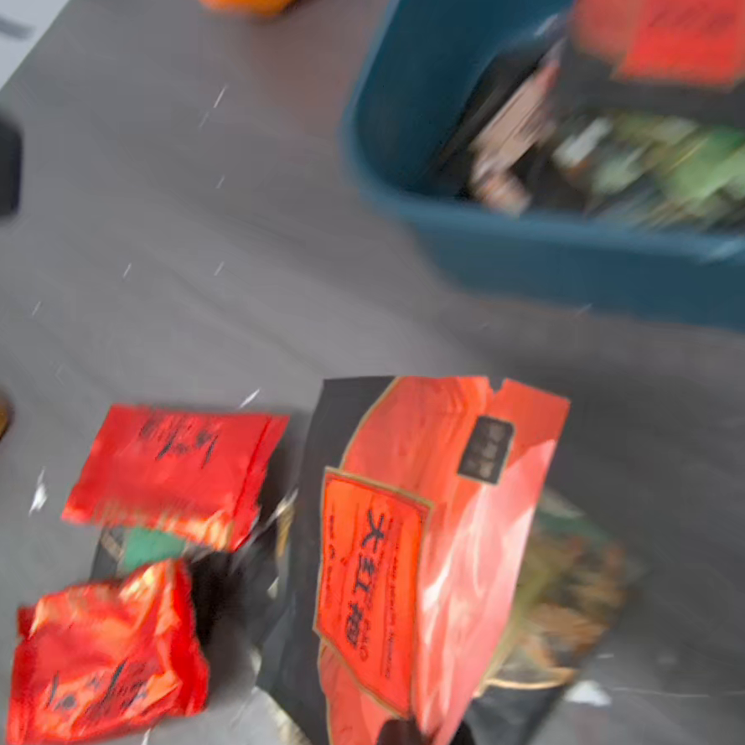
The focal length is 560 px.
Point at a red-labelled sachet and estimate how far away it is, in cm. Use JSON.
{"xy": [173, 473], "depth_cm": 24.1}
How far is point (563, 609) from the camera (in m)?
0.186
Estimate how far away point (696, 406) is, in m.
0.199
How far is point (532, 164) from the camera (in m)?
0.207
